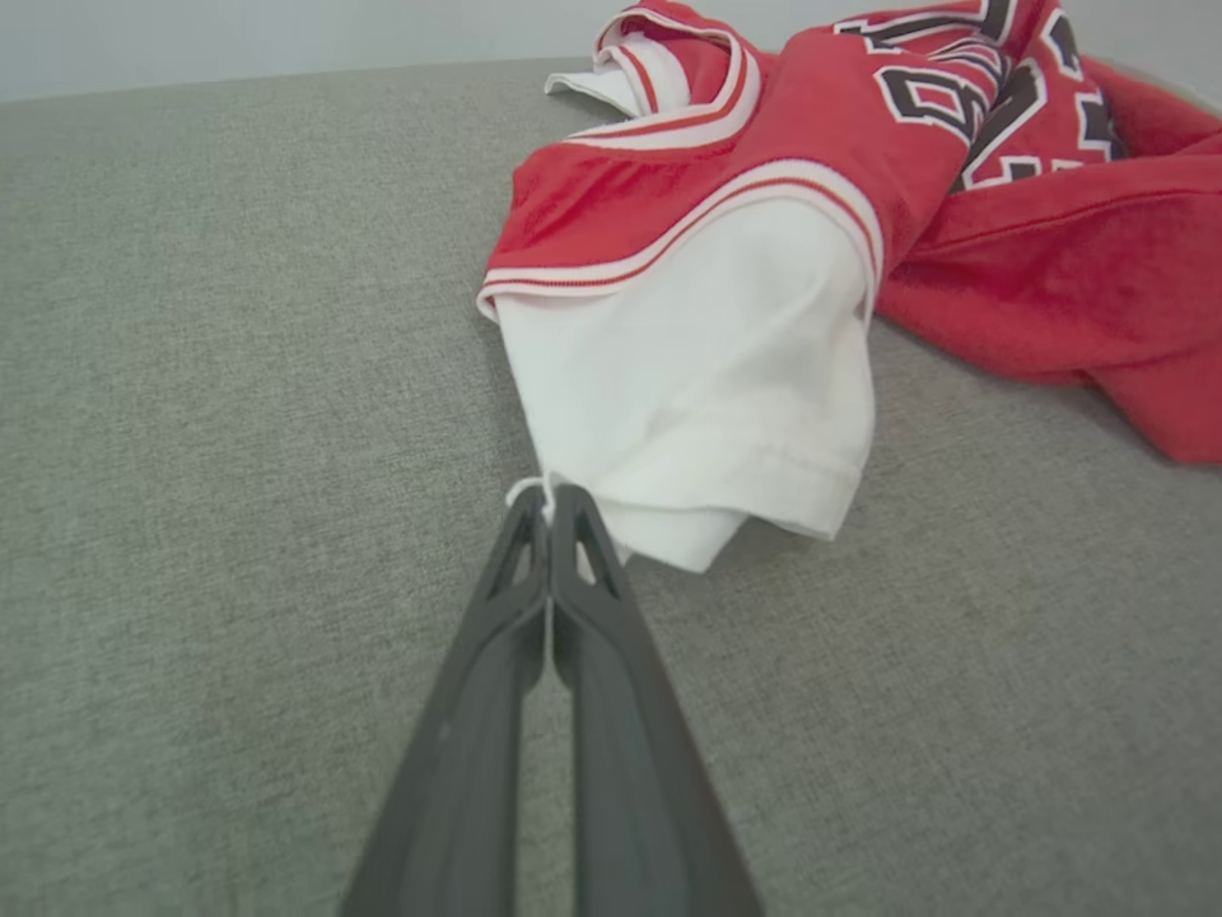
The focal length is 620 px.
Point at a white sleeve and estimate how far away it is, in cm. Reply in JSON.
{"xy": [693, 377], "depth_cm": 12.5}
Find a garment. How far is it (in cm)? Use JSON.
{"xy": [722, 220], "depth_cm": 14.5}
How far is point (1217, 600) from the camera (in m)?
0.156
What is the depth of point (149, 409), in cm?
15.4
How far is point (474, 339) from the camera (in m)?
0.176
